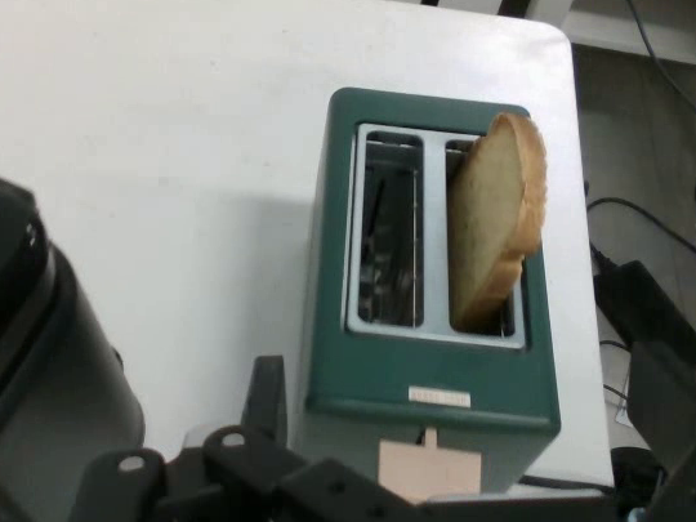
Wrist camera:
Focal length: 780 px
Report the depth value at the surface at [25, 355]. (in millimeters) Somewhere near 322 millimeters.
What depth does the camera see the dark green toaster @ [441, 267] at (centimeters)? It's about 41.8 centimeters away.
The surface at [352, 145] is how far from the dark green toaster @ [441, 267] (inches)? It comes to 4.1 inches.
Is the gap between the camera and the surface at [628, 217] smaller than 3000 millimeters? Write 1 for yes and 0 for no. 1
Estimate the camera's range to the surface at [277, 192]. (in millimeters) 635 millimeters.
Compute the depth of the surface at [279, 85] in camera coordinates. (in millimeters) Roughly 704 millimeters.
